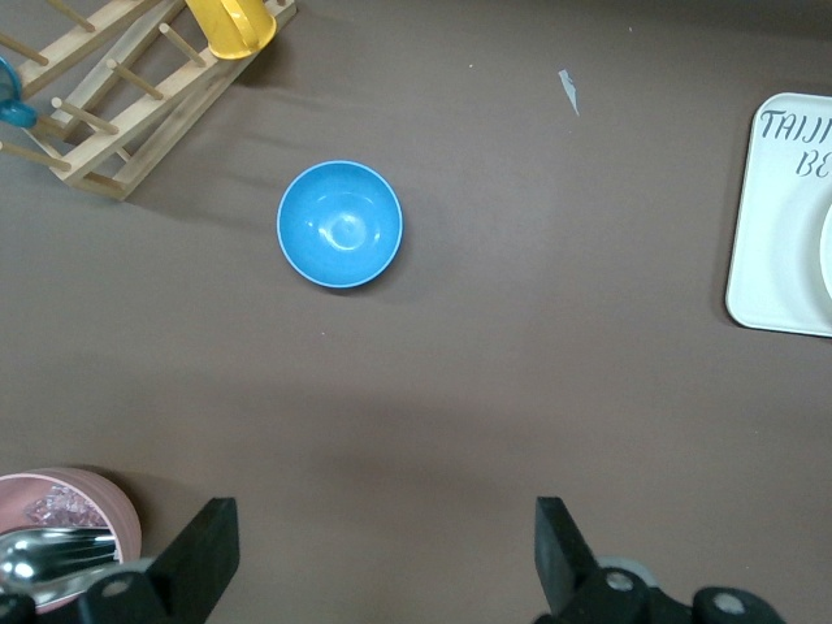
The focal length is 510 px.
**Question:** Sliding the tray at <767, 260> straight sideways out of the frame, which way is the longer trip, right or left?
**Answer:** left

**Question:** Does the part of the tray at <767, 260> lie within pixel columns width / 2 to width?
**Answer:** yes

